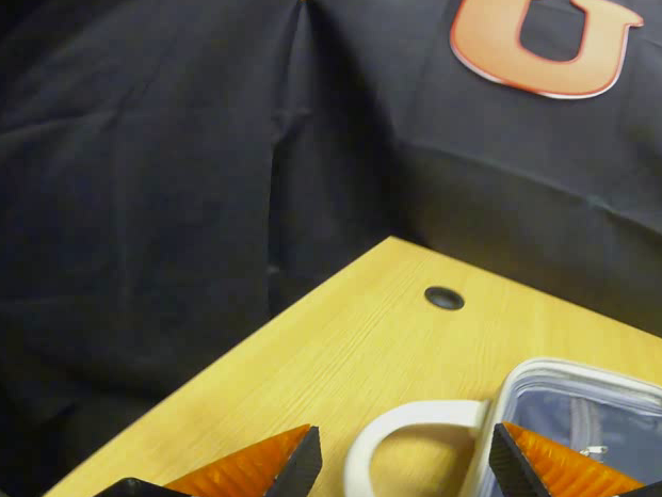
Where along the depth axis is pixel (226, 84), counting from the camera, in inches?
approximately 18.4 in
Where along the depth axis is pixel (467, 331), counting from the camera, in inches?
approximately 12.2 in
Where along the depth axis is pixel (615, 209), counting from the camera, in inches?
approximately 13.4 in
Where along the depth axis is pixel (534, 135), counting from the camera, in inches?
approximately 15.0 in
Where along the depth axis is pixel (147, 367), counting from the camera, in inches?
approximately 21.9 in
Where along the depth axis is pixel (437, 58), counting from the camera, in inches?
approximately 16.3 in
